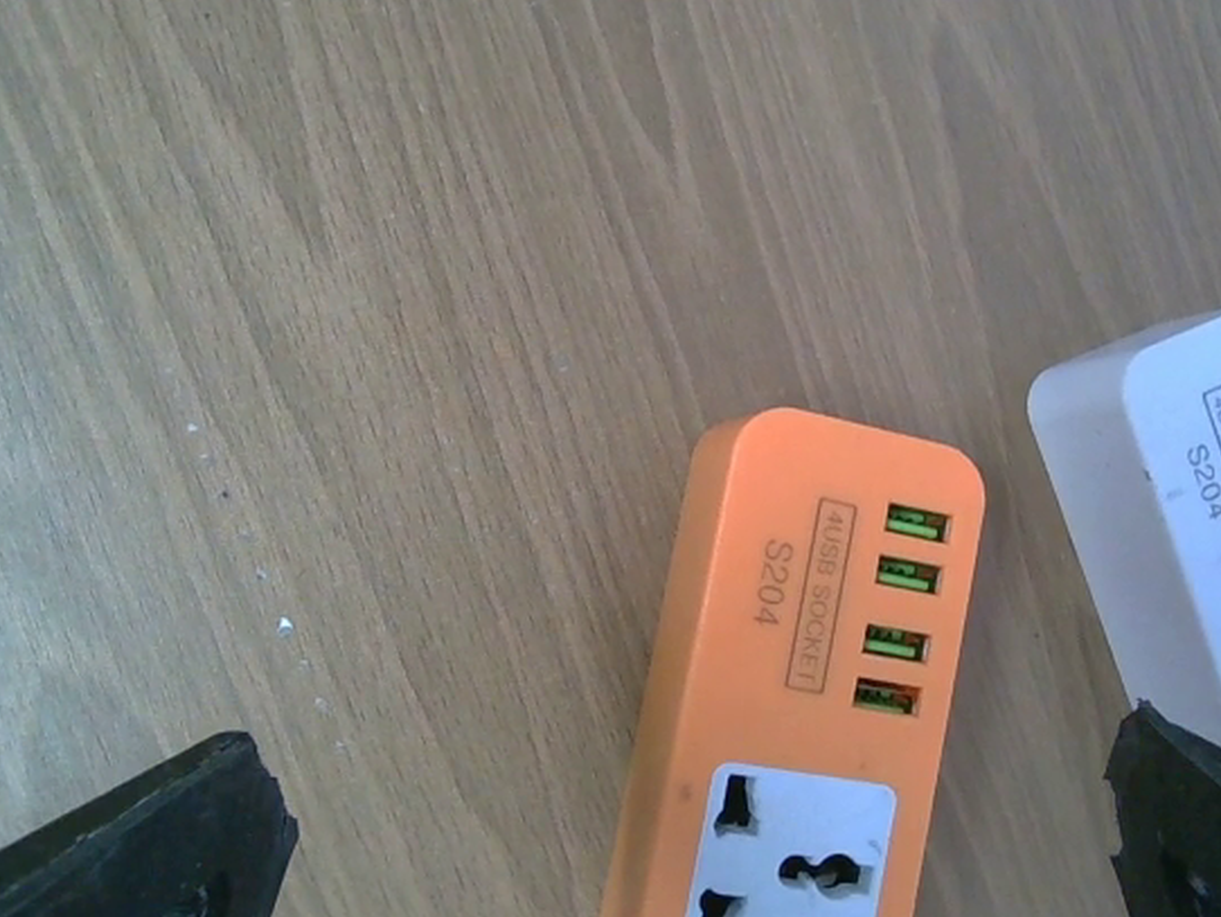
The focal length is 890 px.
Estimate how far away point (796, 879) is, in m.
0.153
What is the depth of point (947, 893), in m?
0.190
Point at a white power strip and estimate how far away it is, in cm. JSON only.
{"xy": [1192, 435], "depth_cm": 17.2}
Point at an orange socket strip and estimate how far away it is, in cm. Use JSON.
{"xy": [821, 571], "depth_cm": 15.2}
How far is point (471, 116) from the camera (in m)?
0.172
